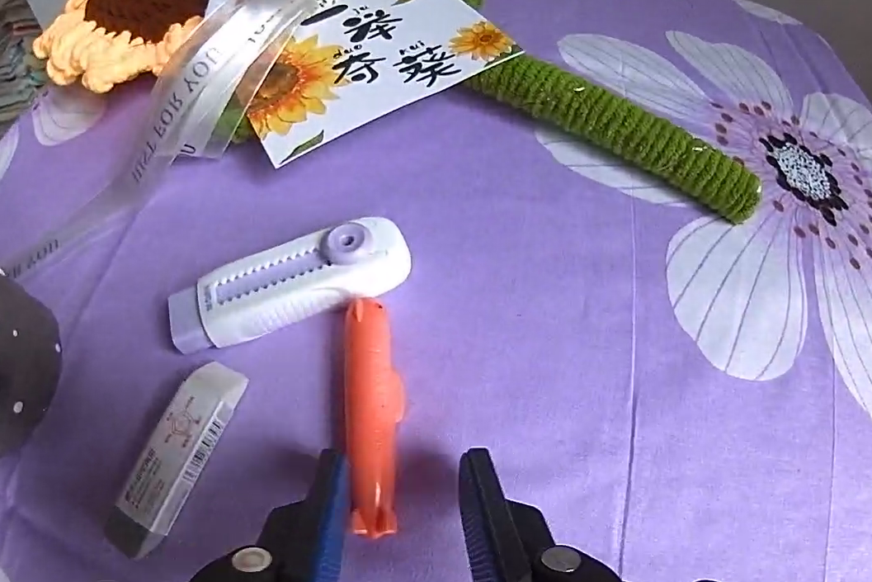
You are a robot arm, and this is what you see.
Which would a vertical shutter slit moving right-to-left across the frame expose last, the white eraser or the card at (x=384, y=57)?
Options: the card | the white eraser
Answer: the white eraser
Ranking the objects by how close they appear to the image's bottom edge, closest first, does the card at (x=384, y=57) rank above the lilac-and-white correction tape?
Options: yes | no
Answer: no
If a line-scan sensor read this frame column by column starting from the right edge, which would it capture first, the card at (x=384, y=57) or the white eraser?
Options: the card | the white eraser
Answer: the card
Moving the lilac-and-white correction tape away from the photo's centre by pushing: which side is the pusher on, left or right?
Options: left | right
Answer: right
